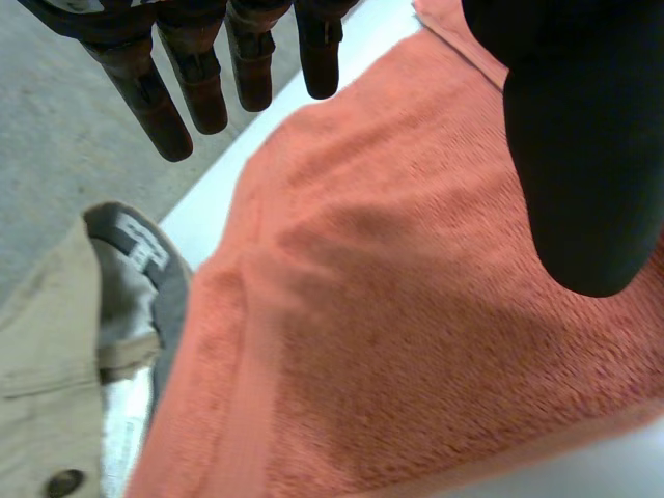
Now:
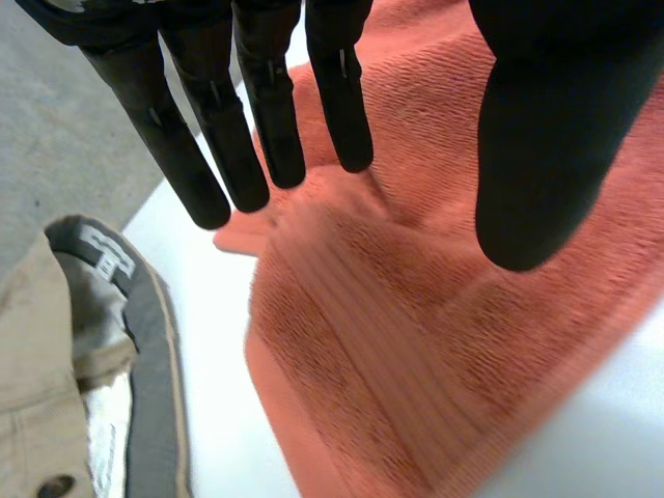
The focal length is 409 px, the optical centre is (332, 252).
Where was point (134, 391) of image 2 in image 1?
[156, 389]
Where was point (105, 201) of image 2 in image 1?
[145, 193]
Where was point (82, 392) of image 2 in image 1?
[103, 383]
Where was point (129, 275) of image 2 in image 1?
[161, 267]
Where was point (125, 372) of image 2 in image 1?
[147, 367]
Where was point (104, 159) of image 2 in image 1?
[148, 151]
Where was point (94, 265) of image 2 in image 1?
[128, 254]
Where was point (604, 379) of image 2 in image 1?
out of view
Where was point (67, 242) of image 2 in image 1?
[104, 229]
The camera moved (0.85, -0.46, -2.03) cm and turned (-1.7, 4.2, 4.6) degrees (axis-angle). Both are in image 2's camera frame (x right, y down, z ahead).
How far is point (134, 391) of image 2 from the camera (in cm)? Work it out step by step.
In image 1: (156, 389)
Lens distortion: small
Without the rotation = (156, 389) rotated by (1.7, -4.2, -4.6) degrees = (133, 395)
Shift in y = 395 − 391 = 4 px, too small to triangulate
Depth ≈ 27.1 cm
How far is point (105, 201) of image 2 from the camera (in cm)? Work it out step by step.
In image 1: (145, 193)
Lens distortion: small
Without the rotation = (145, 193) rotated by (1.7, -4.2, -4.6) degrees = (102, 195)
Shift in y = 195 − 201 = -6 px, too small to triangulate
Depth ≈ 55.6 cm
